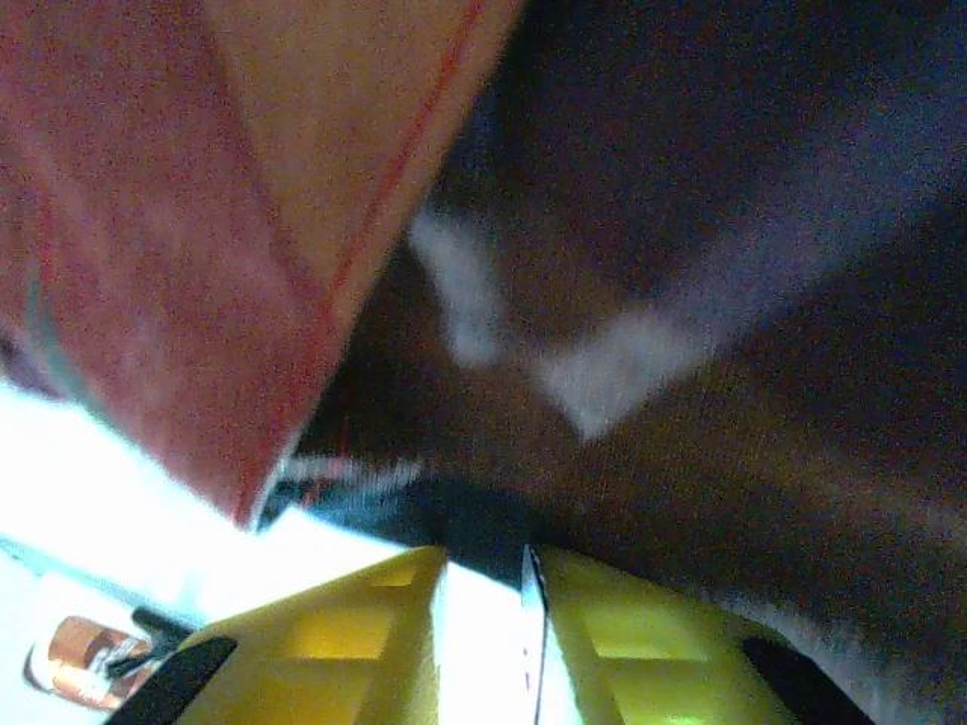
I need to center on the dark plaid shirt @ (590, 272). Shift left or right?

right

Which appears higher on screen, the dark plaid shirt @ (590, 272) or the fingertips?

the dark plaid shirt @ (590, 272)

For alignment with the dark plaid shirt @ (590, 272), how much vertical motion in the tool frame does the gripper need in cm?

5.1 up

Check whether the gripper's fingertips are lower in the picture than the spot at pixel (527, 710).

no

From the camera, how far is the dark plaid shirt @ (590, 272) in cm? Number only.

6.6

